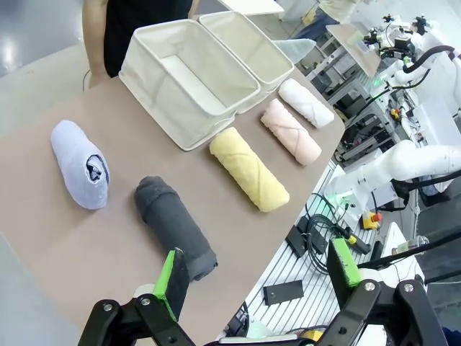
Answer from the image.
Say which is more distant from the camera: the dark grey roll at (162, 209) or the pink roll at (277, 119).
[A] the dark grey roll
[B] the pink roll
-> B
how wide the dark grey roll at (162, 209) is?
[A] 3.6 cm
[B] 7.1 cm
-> B
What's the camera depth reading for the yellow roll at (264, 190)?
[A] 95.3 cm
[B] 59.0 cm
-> B
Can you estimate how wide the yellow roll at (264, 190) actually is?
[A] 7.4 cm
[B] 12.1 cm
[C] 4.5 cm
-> A
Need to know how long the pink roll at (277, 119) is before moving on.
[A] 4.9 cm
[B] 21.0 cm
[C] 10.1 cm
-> B
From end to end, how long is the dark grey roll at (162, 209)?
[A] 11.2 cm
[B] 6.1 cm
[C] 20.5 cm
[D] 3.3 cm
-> C
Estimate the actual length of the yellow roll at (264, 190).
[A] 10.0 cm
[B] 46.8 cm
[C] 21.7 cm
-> C
